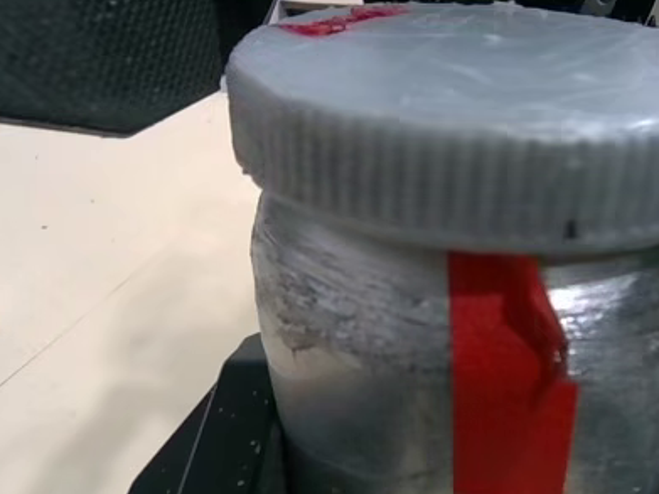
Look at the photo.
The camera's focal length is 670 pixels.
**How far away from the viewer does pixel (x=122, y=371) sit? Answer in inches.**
13.6

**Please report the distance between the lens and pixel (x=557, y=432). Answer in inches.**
2.1

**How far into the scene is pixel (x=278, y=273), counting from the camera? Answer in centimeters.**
6.1

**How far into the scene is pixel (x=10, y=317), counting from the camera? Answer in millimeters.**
399

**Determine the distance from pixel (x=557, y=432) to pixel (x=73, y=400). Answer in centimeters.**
31.5

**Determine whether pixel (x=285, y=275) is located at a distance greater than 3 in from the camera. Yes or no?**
No

